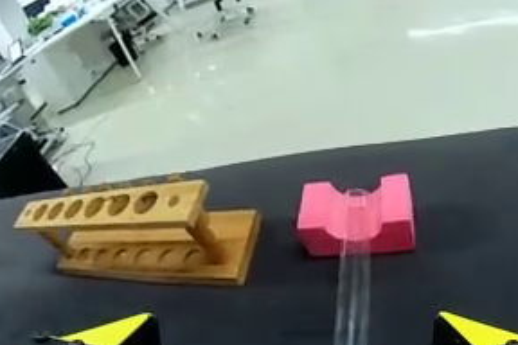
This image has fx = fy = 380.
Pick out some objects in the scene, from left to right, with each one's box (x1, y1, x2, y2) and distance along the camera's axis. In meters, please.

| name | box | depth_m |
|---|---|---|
| wooden test tube rack | [14, 180, 261, 286] | 0.338 |
| white desk | [14, 22, 115, 111] | 3.084 |
| pink block | [297, 174, 415, 257] | 0.249 |

